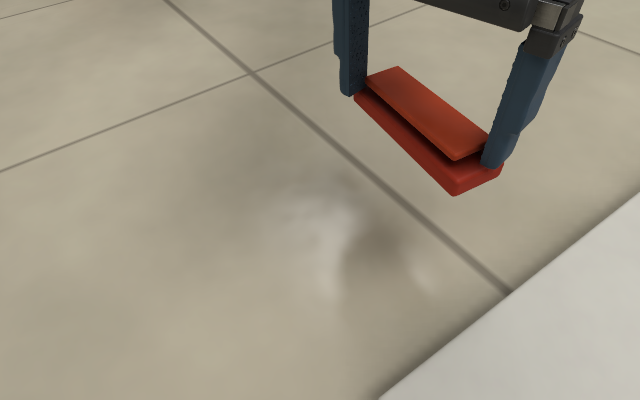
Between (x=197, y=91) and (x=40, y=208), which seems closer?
(x=40, y=208)

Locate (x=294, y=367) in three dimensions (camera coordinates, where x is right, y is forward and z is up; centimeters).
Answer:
(-1.7, 26.2, -11.4)

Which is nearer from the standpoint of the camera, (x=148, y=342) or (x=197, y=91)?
(x=148, y=342)

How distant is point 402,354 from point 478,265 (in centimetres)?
9.8

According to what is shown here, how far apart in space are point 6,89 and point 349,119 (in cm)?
45.0

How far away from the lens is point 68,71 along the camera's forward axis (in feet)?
1.735

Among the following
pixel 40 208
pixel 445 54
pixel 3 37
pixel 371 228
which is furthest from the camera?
pixel 3 37

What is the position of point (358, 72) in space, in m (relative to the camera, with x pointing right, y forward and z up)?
(0.027, 0.275, 0.091)

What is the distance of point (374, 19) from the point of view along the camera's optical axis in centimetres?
60.0

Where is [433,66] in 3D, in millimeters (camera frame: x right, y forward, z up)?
(148, 505, 174)

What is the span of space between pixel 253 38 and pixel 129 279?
404mm

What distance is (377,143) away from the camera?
0.409 metres

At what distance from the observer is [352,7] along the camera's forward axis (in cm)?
23.7

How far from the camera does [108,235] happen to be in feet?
1.121

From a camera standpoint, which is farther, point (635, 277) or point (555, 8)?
point (635, 277)

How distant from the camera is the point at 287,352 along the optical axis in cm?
26.9

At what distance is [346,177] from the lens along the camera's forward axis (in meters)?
0.378

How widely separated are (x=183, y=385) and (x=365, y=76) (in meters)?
0.249

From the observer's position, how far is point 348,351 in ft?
0.879

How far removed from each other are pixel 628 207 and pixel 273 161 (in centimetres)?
30.5

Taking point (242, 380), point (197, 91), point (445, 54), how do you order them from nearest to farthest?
point (242, 380), point (197, 91), point (445, 54)

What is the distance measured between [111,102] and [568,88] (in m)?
0.554

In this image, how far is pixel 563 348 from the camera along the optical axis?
0.756 ft
